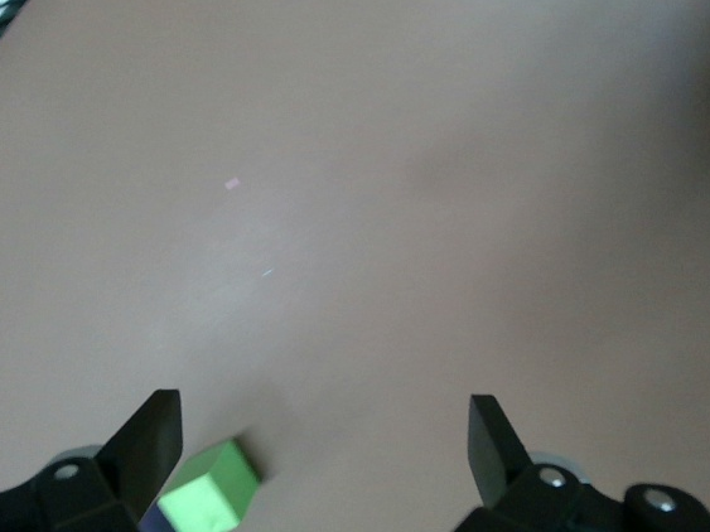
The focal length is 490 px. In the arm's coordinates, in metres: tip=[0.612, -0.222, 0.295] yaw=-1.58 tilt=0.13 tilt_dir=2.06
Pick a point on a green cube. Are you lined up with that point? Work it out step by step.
Green cube: at (208, 494)
Spot straight below the gripper: (382, 252)
Gap right in the picture ~ -0.164 m
Gap up in the picture ~ -0.225 m
Picture right, in the arm's axes = (cos(yaw), sin(yaw)) = (cos(-1.58), sin(-1.58)) = (-0.009, -1.000)
Picture up, in the arm's axes = (-sin(yaw), cos(yaw)) = (1.000, -0.009)
Move = gap right * picture right + gap up * picture up = -0.164 * (-0.009, -1.000) + (-0.225) * (1.000, -0.009) = (-0.224, 0.166) m
Target = tip + move = (0.612, -0.222) + (-0.224, 0.166) = (0.388, -0.056) m
Length of the move = sqrt((-0.224)**2 + 0.166**2) = 0.279 m
Lined up (within 0.02 m)? 0.279 >= 0.02, so no
